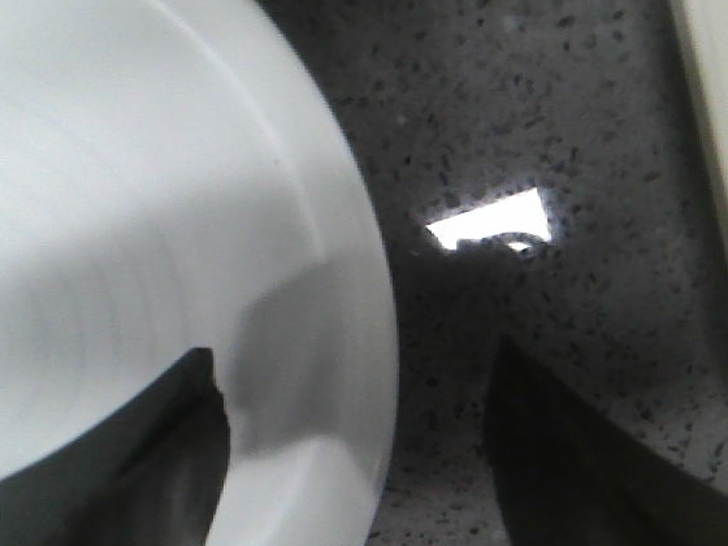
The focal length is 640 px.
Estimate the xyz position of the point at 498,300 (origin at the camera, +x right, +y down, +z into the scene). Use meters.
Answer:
(0.027, 0.006, 0.127)

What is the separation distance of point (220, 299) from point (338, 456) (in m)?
0.039

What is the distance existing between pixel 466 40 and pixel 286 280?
0.183ft

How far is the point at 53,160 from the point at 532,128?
0.090m

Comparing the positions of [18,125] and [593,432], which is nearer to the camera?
[593,432]

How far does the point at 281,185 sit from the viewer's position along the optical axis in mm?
117

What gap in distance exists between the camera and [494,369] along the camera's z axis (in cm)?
11.6

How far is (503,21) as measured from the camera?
11.6 centimetres

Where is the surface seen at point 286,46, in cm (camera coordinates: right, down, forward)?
(-1.4, -4.0, 11.2)

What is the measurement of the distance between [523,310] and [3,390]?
0.344 feet

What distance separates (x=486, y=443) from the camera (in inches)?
4.79

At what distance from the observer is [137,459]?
8.1cm

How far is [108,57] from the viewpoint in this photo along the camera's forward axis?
4.42 inches

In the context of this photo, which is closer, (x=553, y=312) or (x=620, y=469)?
(x=620, y=469)

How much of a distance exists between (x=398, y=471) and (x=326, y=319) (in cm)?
3.7

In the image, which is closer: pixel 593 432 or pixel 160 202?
pixel 593 432

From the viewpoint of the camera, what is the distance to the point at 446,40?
0.382ft

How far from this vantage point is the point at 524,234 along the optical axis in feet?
0.407

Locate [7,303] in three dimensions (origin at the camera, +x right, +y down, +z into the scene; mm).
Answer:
(-69, 6, 125)

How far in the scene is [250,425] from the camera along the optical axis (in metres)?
0.129

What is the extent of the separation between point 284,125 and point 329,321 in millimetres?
38
